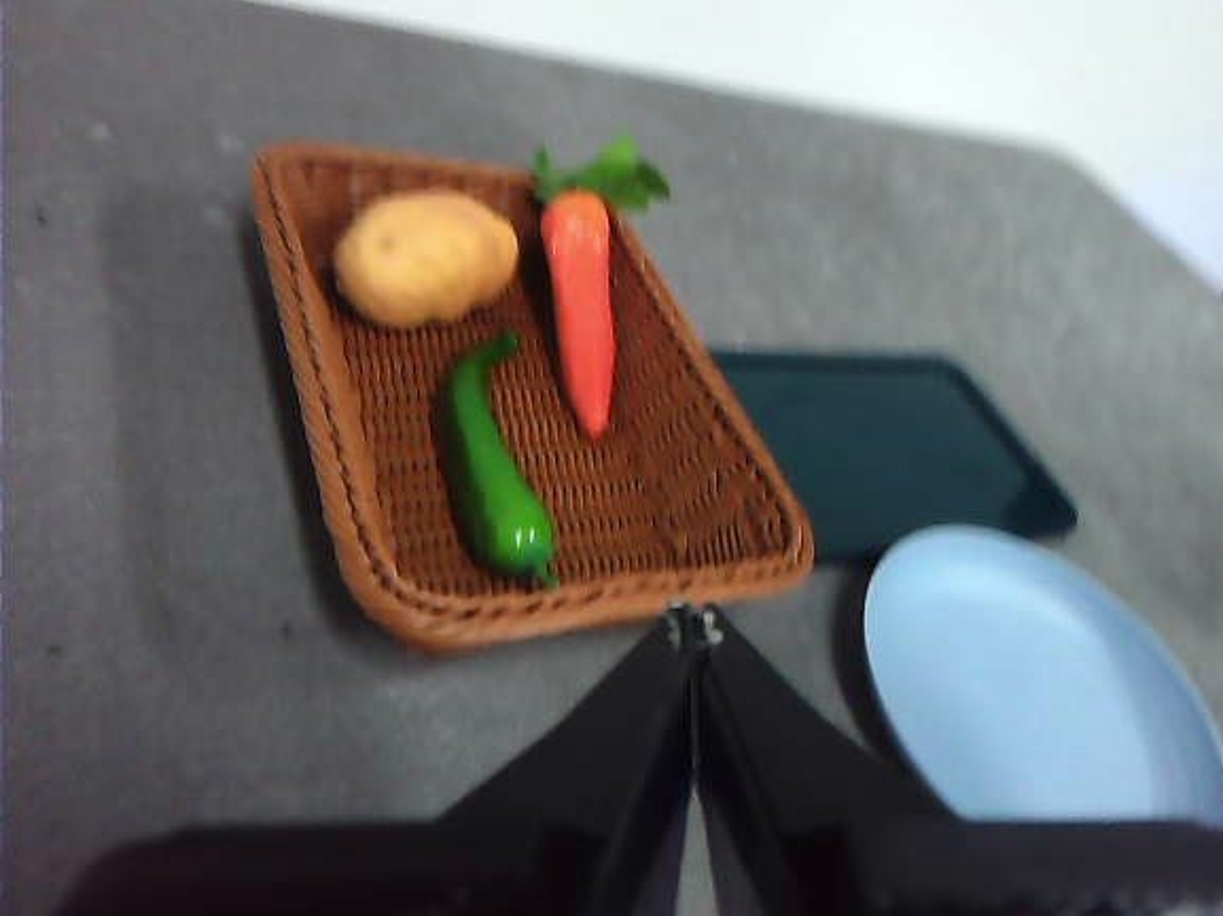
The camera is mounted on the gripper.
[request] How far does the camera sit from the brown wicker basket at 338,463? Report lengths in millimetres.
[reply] Depth: 350 millimetres.
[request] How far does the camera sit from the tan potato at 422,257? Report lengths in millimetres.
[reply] Depth: 454 millimetres.
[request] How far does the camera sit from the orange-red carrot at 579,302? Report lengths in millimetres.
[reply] Depth: 493 millimetres.
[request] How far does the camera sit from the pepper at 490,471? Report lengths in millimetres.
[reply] Depth: 400 millimetres.
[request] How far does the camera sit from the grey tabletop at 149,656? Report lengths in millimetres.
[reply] Depth: 339 millimetres.
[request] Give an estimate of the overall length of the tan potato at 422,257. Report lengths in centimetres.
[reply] 8.9 centimetres end to end.
